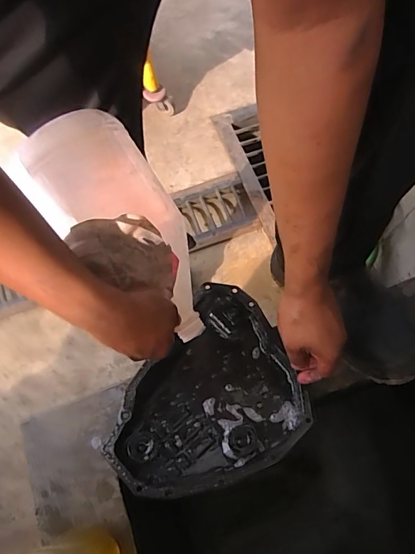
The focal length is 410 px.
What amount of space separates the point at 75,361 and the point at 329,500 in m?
0.785

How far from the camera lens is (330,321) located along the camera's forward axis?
1.456 feet

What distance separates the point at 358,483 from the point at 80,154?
1.009 meters

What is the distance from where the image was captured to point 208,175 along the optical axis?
4.507ft

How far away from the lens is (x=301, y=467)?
1035 mm

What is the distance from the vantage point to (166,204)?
490 mm

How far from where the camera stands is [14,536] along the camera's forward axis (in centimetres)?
96.2

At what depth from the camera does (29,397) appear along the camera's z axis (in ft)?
3.669

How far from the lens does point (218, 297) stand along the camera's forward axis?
25.13 inches

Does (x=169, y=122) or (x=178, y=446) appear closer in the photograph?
(x=178, y=446)

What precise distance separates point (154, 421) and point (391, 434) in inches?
31.34

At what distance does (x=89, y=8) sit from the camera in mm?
456

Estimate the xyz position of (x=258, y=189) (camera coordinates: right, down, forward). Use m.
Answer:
(0.165, -0.275, 1.338)

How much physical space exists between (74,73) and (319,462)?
1010 mm

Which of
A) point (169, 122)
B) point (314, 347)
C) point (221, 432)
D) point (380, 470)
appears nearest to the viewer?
point (314, 347)

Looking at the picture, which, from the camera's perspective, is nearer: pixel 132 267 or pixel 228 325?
pixel 132 267

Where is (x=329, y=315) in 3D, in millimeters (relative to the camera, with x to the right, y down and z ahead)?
(137, 44, 444)

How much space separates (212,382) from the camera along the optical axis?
23.51 inches

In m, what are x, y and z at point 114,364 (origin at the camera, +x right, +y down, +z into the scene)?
(-0.259, 0.247, 1.131)

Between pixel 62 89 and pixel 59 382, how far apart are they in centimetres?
82.3

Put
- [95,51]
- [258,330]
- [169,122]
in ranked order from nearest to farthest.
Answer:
1. [95,51]
2. [258,330]
3. [169,122]

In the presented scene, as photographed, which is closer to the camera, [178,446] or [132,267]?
[132,267]

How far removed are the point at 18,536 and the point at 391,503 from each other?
0.933m
